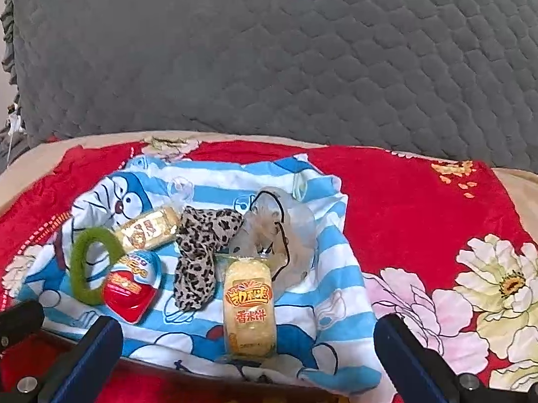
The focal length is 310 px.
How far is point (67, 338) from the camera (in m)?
0.23
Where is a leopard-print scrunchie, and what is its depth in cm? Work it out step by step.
Position in the image: (204, 233)
Edges: (177, 306), (215, 210)
Span in the image = √((215 − 177)² + (306 − 210)²) = 103 px
Actual span ≈ 10.0 cm
Distance = focal length × actual span ÷ span in the image = 310 × 10.0 ÷ 103 = 30.1 cm
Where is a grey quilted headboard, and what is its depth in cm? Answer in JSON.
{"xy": [326, 14], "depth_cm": 42.8}
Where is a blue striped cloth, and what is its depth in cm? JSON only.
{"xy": [326, 318], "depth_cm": 21.9}
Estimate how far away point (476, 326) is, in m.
0.22
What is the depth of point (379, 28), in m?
0.42
